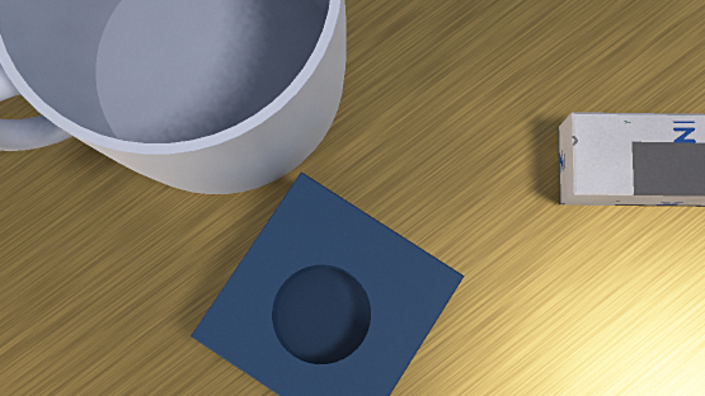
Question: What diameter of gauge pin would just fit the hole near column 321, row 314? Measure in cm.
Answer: 3.1 centimeters.

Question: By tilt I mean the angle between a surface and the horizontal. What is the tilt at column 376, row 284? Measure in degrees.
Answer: 0 deg.

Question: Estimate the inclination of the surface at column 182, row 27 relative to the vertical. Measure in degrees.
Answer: 90 deg.

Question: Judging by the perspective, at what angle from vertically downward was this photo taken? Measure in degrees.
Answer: 9 deg.

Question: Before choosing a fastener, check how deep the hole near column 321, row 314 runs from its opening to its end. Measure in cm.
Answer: 1.4 centimeters.

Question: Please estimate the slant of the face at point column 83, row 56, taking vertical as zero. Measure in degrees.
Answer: 3 deg.

